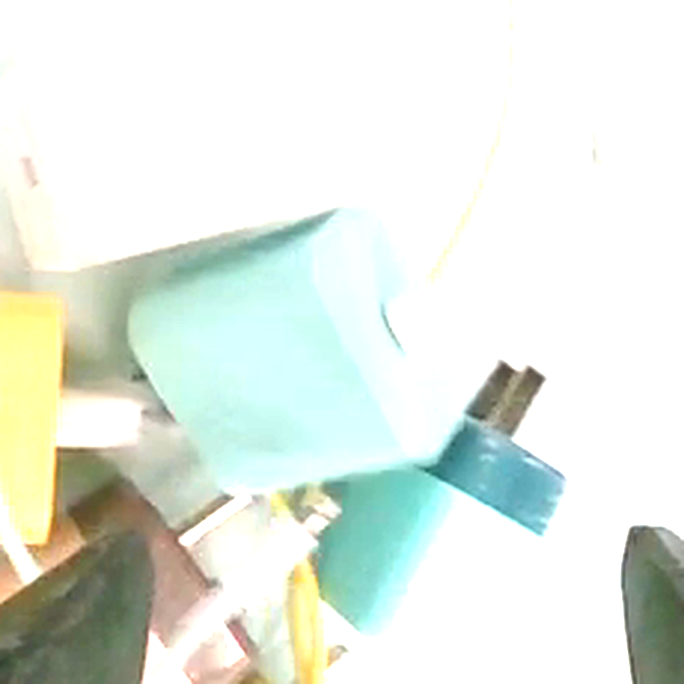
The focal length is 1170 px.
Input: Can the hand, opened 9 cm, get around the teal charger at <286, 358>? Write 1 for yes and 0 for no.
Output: 1
